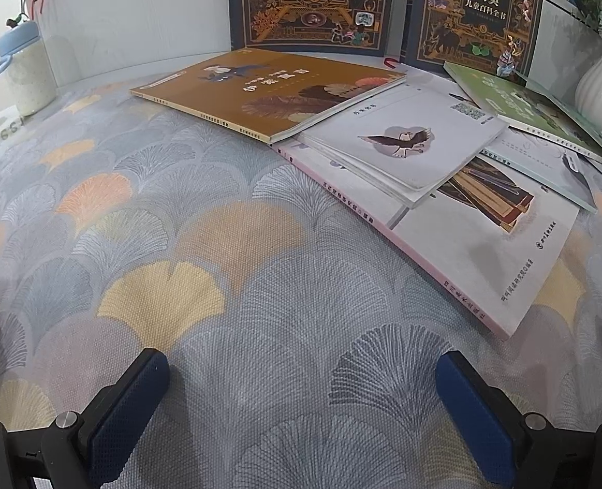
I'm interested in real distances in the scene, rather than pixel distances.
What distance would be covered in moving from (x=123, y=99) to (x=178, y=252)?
0.801 feet

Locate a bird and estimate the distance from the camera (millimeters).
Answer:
(407,143), 182 millimeters

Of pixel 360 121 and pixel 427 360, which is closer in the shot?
pixel 427 360

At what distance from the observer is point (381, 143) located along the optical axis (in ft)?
0.594

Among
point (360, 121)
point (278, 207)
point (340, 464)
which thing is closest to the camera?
point (340, 464)

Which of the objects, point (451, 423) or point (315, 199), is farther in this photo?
point (315, 199)

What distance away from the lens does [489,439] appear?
6.4 centimetres

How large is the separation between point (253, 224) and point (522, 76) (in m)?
0.433

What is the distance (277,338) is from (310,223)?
0.191ft

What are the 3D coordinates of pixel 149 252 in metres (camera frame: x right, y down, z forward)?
(-0.071, 0.003, 0.137)

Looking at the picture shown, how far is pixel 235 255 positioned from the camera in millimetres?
137

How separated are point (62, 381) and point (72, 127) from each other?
26.1 centimetres

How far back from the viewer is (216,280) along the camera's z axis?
129 mm

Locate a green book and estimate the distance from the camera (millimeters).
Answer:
[537, 107], 280 millimeters

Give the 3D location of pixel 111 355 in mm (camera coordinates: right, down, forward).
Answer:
(-76, 43, 105)

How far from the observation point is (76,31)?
0.301 m

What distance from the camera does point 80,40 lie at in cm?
31.4

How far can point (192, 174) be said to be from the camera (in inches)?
6.81

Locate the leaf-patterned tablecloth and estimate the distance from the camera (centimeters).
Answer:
[210,247], 14.0 centimeters

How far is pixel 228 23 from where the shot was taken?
341 millimetres

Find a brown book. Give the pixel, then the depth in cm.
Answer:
(263, 92), 22.5 cm
